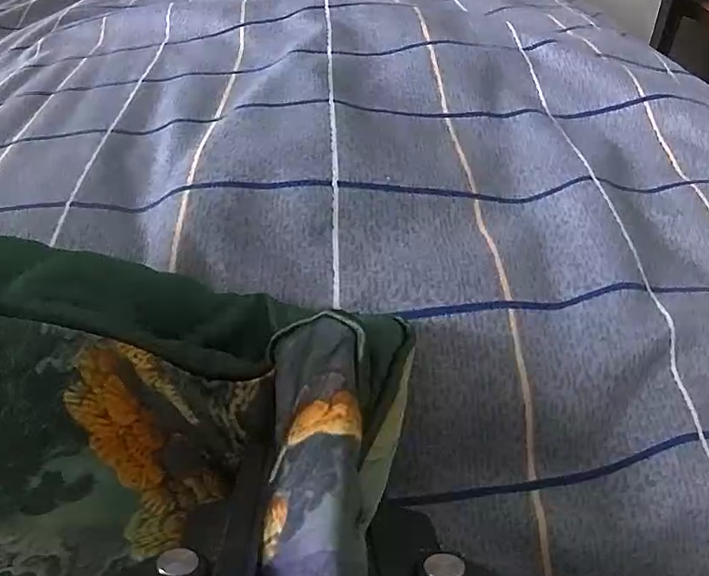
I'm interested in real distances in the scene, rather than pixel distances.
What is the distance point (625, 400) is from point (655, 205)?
8.8 cm

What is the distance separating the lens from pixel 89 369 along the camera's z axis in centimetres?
9.2

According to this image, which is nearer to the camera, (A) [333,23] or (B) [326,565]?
(B) [326,565]

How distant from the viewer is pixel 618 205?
0.17 meters

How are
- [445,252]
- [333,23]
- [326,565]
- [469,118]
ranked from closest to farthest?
[326,565], [445,252], [469,118], [333,23]

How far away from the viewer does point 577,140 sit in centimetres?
19.8

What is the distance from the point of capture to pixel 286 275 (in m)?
0.15

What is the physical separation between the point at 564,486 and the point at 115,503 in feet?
0.32

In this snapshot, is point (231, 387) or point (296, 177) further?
point (296, 177)

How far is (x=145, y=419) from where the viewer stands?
0.09 meters

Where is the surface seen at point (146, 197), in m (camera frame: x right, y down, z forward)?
(-0.075, -0.034, 0.181)

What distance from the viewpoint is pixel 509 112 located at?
0.21 meters

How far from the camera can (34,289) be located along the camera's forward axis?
101 mm

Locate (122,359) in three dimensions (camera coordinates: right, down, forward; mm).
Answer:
(-45, 14, 96)

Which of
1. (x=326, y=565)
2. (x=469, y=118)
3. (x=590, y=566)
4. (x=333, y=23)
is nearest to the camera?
(x=326, y=565)

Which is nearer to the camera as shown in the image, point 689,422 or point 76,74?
point 689,422

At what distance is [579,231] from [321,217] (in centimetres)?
8.5

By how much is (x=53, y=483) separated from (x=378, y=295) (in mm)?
96

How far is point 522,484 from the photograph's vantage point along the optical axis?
111mm

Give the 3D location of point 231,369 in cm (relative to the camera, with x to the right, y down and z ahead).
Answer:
(-2.5, 1.7, 10.8)

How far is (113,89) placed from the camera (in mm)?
234

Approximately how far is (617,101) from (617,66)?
0.163 feet

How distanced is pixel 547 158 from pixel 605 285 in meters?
0.06
